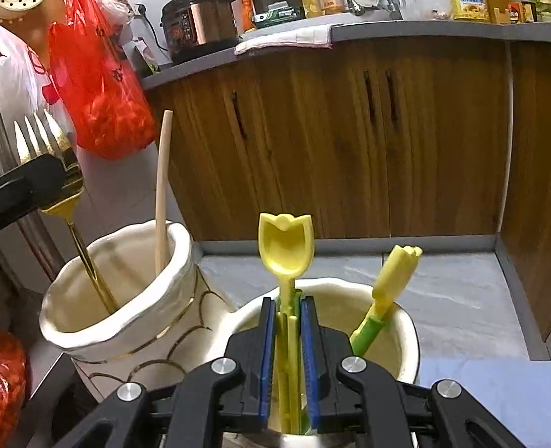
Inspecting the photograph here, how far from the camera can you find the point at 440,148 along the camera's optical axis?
0.788m

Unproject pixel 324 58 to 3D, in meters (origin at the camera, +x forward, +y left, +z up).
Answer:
(0.748, -0.133, 0.461)

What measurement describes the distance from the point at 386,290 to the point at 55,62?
0.797 metres

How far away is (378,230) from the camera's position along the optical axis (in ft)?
3.321

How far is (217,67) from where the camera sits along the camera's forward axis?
0.837 metres

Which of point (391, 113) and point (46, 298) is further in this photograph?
point (391, 113)

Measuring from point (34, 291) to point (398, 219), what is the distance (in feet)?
3.585

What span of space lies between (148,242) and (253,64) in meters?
0.816

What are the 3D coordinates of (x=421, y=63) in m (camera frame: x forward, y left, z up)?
(0.675, -0.392, 0.442)

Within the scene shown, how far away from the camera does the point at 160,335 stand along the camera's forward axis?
0.327ft

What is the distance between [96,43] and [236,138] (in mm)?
538

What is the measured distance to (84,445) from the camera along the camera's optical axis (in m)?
0.046

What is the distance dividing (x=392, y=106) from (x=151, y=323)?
0.853 meters

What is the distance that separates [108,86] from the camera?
68.5cm

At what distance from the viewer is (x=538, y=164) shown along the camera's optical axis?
536 millimetres

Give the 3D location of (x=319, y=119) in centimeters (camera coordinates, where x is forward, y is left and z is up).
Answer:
(85.4, -12.8, 30.7)

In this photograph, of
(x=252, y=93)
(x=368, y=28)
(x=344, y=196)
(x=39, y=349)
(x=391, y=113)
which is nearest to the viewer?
(x=39, y=349)

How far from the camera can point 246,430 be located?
6.5 cm

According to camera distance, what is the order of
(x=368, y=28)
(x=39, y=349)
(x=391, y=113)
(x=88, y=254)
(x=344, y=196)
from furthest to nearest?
(x=344, y=196) > (x=391, y=113) > (x=368, y=28) > (x=39, y=349) > (x=88, y=254)

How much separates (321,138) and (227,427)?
88.8cm

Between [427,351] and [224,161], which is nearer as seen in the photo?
[427,351]

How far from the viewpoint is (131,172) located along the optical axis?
3.091 feet

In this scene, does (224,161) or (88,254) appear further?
(224,161)
